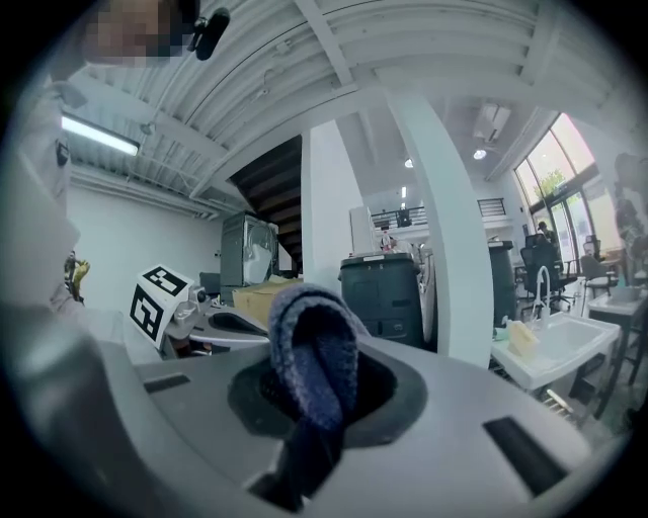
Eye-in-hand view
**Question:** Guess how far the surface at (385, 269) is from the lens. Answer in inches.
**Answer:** approx. 37 in

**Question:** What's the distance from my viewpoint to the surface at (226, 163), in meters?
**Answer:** approx. 1.58 m

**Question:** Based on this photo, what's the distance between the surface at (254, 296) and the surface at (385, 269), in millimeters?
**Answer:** approx. 884 mm

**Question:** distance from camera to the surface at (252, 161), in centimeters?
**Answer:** approx. 180 cm

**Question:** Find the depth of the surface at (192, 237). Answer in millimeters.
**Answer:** approx. 2556 mm

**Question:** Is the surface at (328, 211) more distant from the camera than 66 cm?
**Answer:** yes

